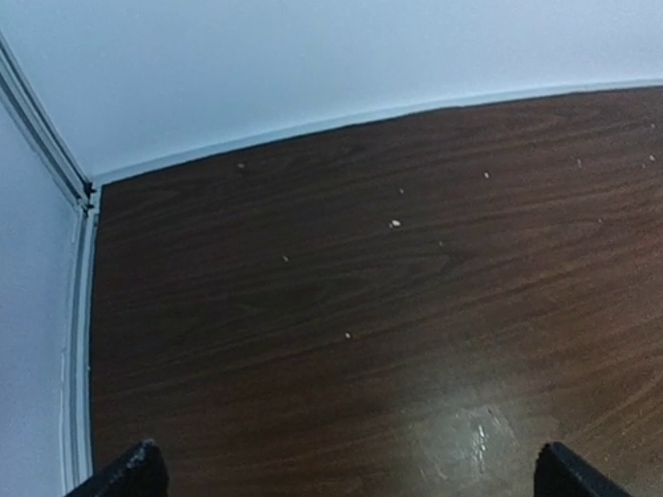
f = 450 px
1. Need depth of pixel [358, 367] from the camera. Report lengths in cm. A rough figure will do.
That's 40 cm.
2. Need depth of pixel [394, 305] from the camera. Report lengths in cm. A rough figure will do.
That's 44 cm.
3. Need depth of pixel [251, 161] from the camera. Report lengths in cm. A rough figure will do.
That's 56 cm.
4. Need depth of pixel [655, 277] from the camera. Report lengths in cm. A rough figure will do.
That's 43 cm.
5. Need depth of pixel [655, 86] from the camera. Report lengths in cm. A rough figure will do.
That's 63 cm.
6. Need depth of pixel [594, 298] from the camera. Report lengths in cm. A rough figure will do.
That's 42 cm.
